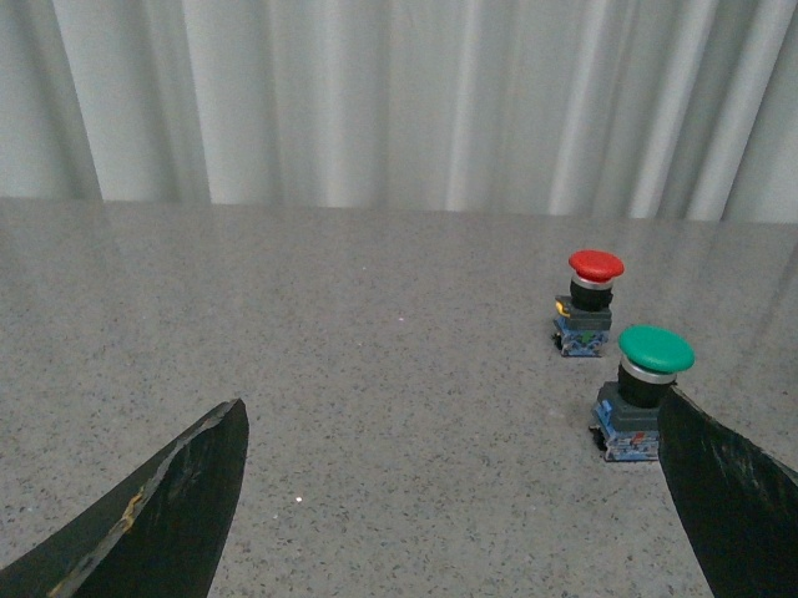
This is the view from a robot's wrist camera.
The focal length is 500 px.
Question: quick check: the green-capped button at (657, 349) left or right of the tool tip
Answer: right

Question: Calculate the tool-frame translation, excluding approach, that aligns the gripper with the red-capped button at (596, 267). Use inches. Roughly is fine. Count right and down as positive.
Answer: [5, 3]

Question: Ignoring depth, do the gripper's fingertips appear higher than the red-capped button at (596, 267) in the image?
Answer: no

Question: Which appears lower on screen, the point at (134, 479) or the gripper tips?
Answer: the point at (134, 479)

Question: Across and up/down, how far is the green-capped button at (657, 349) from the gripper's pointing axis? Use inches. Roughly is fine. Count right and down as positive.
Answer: [5, 3]

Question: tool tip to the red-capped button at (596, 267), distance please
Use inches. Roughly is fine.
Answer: 11

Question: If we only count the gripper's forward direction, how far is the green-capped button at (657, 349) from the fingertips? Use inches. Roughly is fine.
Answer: 5

